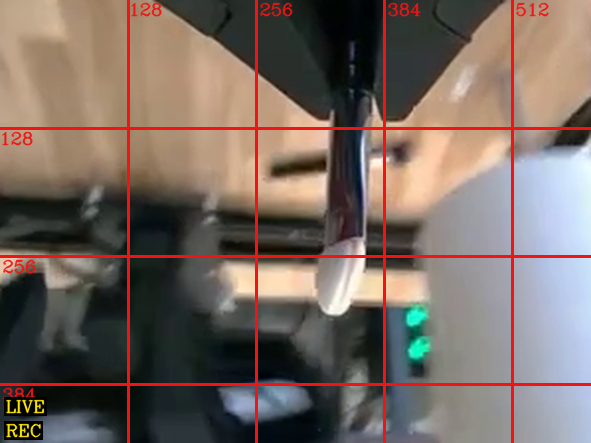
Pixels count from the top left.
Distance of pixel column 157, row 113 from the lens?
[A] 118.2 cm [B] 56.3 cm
[B] 56.3 cm

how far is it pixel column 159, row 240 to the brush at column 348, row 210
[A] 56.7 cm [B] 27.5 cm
[A] 56.7 cm

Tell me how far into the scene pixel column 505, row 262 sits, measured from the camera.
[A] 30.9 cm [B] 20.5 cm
[A] 30.9 cm

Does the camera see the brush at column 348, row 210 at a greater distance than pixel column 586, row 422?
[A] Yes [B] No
[B] No

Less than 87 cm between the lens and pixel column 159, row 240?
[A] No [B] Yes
[B] Yes

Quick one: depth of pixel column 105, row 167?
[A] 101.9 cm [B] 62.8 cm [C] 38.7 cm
[B] 62.8 cm

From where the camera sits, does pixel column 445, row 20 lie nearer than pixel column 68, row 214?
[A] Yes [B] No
[A] Yes

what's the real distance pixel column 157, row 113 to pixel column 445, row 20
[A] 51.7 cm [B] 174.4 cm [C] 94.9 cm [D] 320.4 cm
[A] 51.7 cm

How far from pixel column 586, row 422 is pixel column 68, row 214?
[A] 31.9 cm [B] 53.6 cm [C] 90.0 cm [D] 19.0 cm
[B] 53.6 cm

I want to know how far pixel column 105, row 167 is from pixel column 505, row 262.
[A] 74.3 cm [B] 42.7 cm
[B] 42.7 cm

